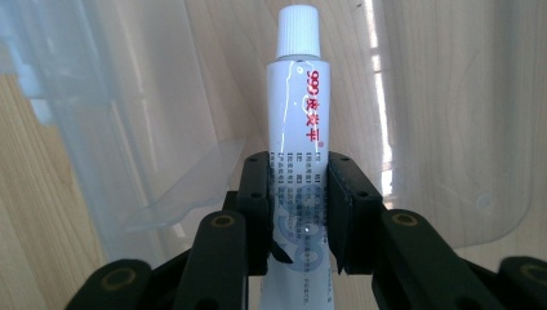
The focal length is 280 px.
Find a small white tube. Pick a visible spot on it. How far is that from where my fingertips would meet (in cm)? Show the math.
Where the fingertips would meet: at (295, 171), depth: about 11.2 cm
Small white tube: at (297, 283), depth: about 8.9 cm
Forward = object depth - fingertip depth = 8.9 - 11.2 = -2.3 cm
Right of the fingertips: about -0.1 cm
Down from the fingertips: about 3.4 cm
Straight-line distance = sqrt(forward^2 + right^2 + down^2) = sqrt((-2.3)^2 + (-0.1)^2 + 3.4^2) = 4.1 cm
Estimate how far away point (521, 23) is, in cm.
14.3
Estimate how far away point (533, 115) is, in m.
0.15
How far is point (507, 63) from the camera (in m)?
0.15
